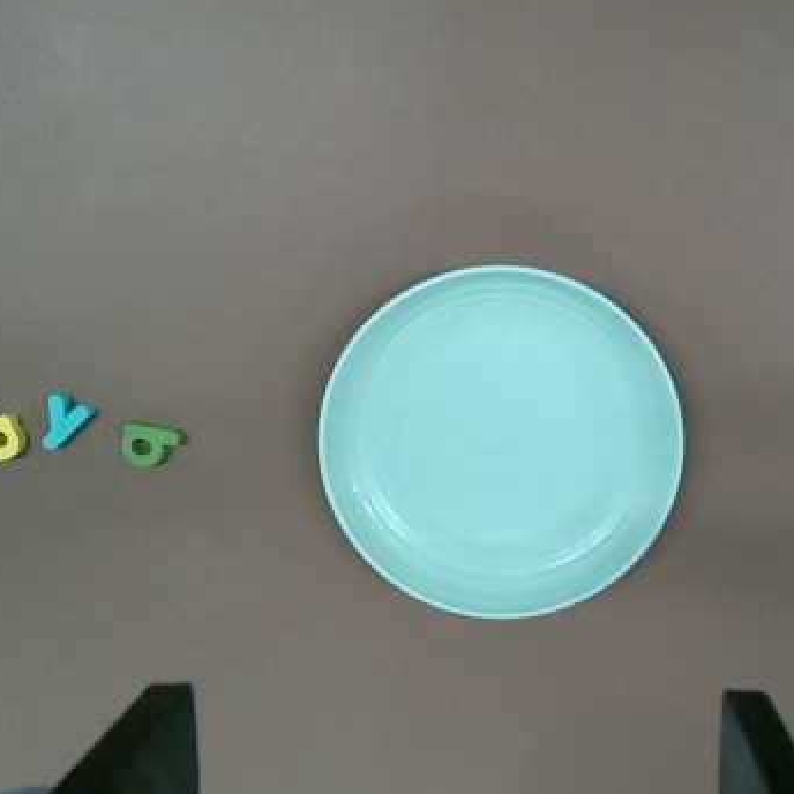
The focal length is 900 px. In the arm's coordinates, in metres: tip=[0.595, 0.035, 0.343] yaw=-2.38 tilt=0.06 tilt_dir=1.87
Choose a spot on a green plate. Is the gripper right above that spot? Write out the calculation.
Green plate: pixel (502, 421)
Spot straight below the gripper: (516, 387)
Offset right in the picture ≈ -0.008 m
Offset up in the picture ≈ -0.019 m
Picture right, in the arm's axes = (cos(yaw), sin(yaw)) = (cos(-2.38), sin(-2.38)) = (-0.724, -0.690)
Picture up, in the arm's axes = (-sin(yaw), cos(yaw)) = (0.690, -0.724)
Move = offset right × picture right + offset up × picture up = -0.008 × (-0.724, -0.690) + (-0.019) × (0.690, -0.724) = (-0.007, 0.019) m
Target = tip + move = (0.595, 0.035) + (-0.007, 0.019) = (0.588, 0.054) m
Length of the move = √((-0.007)² + 0.019²) = 0.02025 m
Lined up (within 0.02 m)? 0.02025 ≥ 0.02, so no
